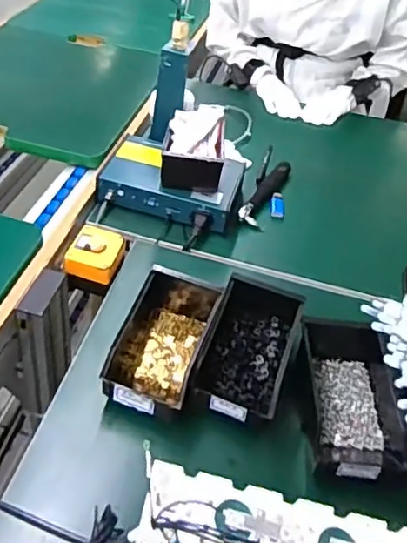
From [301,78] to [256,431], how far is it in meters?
0.92

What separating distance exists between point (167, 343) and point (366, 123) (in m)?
0.80

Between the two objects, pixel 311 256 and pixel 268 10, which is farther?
pixel 268 10

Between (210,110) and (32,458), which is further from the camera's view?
(210,110)

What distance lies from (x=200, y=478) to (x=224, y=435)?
18.4 cm

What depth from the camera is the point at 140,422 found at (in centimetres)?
75.8

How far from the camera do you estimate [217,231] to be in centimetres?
98.6

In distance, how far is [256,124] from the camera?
48.73 inches

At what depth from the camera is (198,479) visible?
0.55 m

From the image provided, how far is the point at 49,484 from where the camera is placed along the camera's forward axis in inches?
28.33

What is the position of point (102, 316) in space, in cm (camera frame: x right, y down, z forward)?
(-14.2, 5.5, 83.9)

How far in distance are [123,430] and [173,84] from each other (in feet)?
2.03

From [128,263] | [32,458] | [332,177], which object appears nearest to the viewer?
[32,458]

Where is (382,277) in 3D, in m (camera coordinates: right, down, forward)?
(0.289, 0.000, 0.989)

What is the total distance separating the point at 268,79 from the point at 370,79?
23.6 cm

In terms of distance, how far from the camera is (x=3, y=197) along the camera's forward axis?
62.81 inches

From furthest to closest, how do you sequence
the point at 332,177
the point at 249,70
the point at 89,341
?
1. the point at 249,70
2. the point at 332,177
3. the point at 89,341

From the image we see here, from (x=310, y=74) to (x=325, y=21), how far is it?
0.15 meters

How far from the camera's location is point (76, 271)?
34.05 inches

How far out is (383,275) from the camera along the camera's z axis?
39.18 inches

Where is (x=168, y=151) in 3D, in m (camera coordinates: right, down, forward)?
(-0.057, -0.198, 0.934)

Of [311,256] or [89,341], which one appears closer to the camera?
[89,341]

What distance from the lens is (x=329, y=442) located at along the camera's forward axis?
29.75 inches
